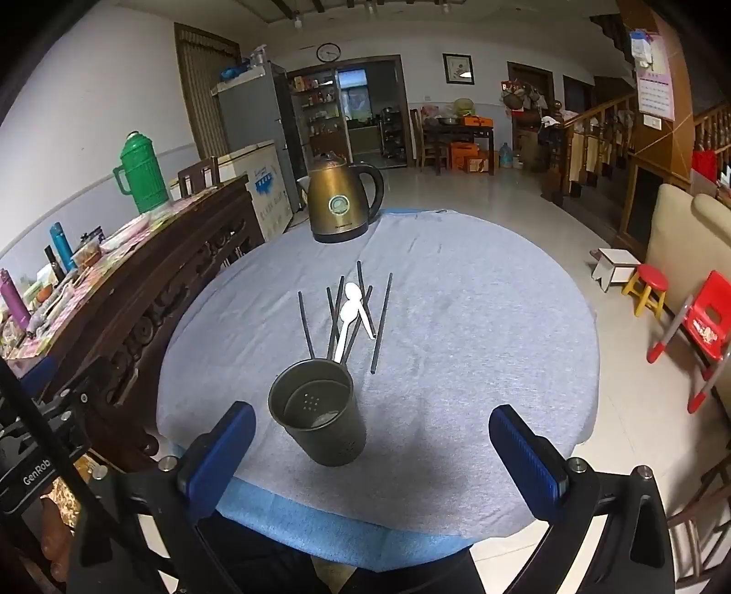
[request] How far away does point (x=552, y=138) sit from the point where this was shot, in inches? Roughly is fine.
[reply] Roughly 81 inches
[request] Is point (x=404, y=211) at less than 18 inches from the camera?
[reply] Nope
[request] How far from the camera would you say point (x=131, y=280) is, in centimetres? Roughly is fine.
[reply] Roughly 41 centimetres
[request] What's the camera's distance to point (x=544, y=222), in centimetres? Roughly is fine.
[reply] Roughly 207 centimetres
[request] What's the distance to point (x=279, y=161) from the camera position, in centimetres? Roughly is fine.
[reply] Roughly 236 centimetres
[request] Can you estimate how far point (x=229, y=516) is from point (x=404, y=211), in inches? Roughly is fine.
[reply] Roughly 33 inches
